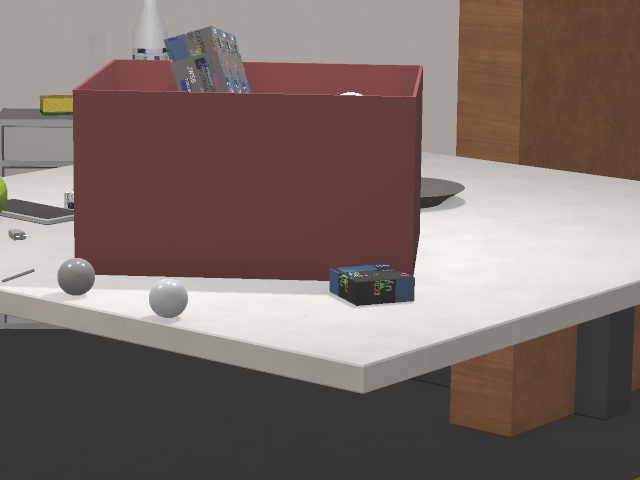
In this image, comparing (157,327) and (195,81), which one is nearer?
(157,327)

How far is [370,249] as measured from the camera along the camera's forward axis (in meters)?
2.67

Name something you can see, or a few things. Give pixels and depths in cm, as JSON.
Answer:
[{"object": "ball", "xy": [168, 298], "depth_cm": 246.6}, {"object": "box", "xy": [372, 284], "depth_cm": 255.9}]

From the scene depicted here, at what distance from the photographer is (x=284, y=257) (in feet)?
8.80

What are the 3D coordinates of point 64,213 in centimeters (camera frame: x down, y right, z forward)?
(-3.5, -34.0, 303.5)

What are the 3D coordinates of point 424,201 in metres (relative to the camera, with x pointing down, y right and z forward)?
(-0.053, 0.143, 3.124)

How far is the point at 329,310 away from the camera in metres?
2.53

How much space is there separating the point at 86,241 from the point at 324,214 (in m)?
0.28

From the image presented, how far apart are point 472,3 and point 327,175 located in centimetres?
149.3

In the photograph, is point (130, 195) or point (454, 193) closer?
point (130, 195)

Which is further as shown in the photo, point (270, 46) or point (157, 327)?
point (270, 46)

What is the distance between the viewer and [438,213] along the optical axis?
3109 millimetres

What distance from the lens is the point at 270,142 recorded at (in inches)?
104.54

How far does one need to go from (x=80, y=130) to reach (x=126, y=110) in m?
0.06

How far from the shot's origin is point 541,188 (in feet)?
10.86

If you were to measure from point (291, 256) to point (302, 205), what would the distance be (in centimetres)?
6.2

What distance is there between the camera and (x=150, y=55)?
192.31 inches

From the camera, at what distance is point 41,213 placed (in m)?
3.03
